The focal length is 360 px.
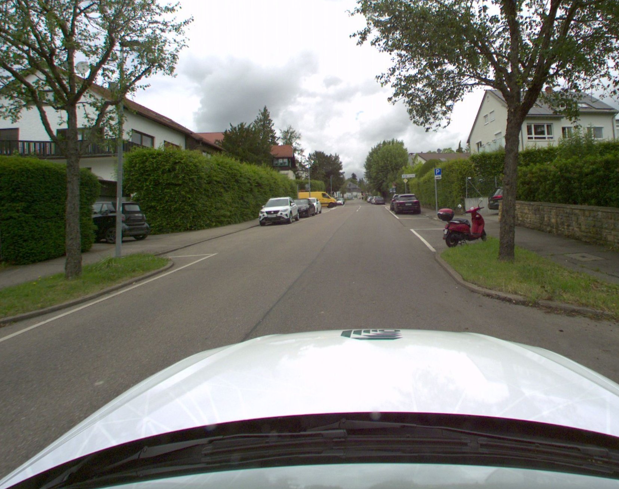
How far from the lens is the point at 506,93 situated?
6.55 meters

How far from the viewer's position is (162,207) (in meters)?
19.1

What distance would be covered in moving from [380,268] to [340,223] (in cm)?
1142

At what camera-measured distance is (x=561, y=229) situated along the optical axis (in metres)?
9.58

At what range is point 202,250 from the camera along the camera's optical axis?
12135 mm

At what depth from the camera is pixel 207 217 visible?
66.3ft

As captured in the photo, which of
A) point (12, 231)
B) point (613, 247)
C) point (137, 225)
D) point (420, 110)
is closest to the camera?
point (613, 247)

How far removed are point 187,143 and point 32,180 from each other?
2354 centimetres

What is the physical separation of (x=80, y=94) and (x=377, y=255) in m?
7.14

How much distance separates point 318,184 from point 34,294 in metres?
60.4

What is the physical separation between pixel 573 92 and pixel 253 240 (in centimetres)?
1076

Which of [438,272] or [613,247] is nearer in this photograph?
[438,272]

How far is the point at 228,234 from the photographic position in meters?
16.9

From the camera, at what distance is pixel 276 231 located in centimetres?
1635

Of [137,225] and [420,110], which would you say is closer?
[420,110]

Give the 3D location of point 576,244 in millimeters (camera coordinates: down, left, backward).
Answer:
(62, -6712, -8278)

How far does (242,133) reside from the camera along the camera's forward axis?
55604mm

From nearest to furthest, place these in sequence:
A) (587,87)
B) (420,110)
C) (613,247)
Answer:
(587,87) < (613,247) < (420,110)

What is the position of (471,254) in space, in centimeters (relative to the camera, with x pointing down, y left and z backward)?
(24, -363, -771)

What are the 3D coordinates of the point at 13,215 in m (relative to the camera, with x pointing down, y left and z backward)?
(-0.82, 7.17, -10.24)

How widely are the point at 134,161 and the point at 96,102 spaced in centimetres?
967

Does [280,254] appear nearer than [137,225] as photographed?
Yes

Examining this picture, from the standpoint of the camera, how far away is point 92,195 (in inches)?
495
